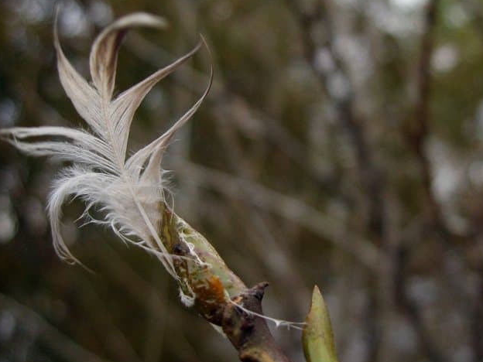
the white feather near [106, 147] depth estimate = 16 centimetres
